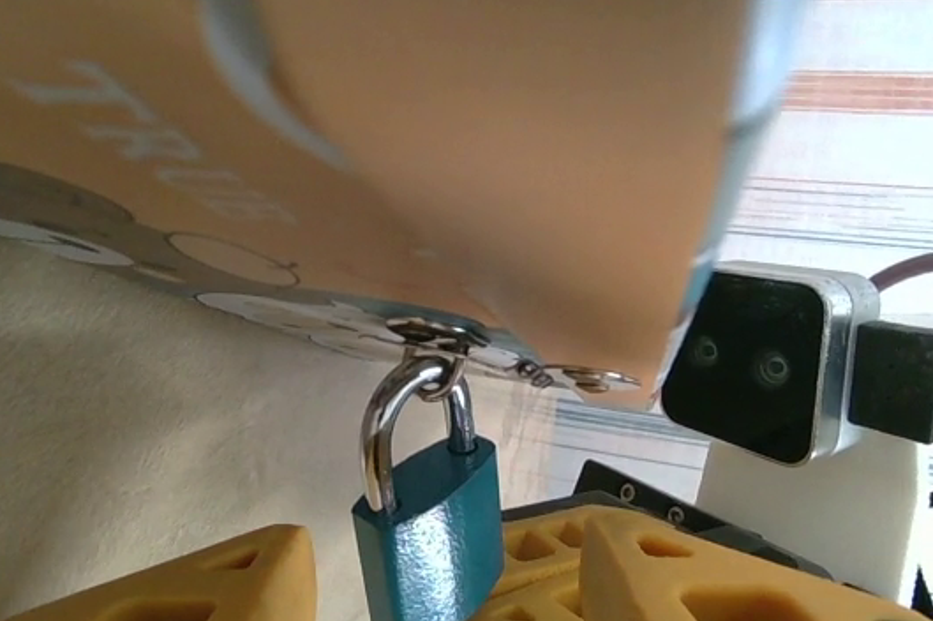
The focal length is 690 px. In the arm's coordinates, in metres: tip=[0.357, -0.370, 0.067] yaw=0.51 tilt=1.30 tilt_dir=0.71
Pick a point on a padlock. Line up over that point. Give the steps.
Padlock: pixel (427, 544)
Where the gripper would land: (383, 537)
Offset right in the picture ≈ 0.003 m
Offset up in the picture ≈ -0.002 m
Picture right, in the arm's axes = (cos(yaw), sin(yaw)) = (cos(0.51), sin(0.51)) = (0.873, 0.488)
Picture up, in the arm's axes = (-sin(yaw), cos(yaw)) = (-0.488, 0.873)
Move = offset right × picture right + offset up × picture up = 0.003 × (0.873, 0.488) + (-0.002) × (-0.488, 0.873) = (0.004, 0.000) m
New position = tip + move = (0.357, -0.370) + (0.004, 0.000) = (0.361, -0.370) m
Length of the move = √(0.004² + 0.000²) = 0.004 m
Lined up to begin with (within 0.02 m)? 0.004 < 0.02, so yes
